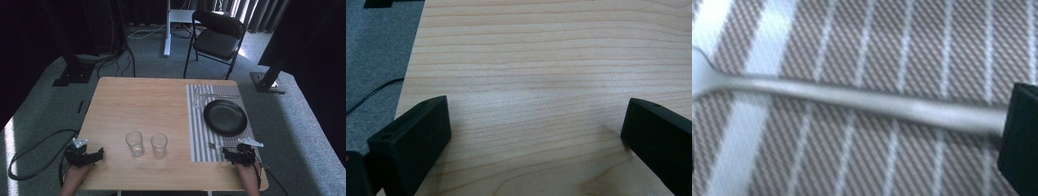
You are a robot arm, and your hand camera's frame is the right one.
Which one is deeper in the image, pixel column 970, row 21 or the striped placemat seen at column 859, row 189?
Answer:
pixel column 970, row 21
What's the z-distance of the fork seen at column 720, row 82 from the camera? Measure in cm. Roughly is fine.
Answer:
about 12 cm
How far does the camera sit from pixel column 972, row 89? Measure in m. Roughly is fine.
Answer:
about 0.12 m
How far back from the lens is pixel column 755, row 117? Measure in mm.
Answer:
about 117 mm
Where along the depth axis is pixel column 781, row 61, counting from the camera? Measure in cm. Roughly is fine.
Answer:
about 13 cm
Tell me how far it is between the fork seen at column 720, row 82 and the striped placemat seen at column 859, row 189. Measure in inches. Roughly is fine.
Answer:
about 2 in
